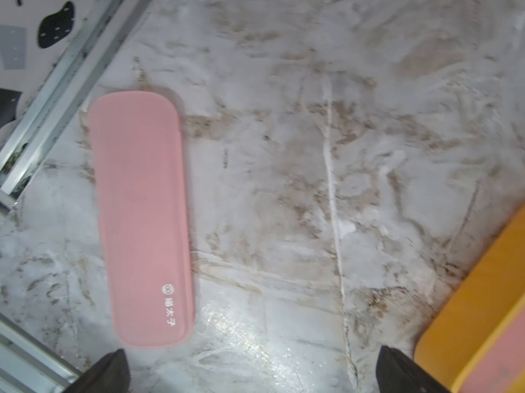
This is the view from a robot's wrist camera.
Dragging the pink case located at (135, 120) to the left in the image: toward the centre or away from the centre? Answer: away from the centre
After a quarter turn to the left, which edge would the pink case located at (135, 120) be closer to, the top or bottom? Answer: bottom
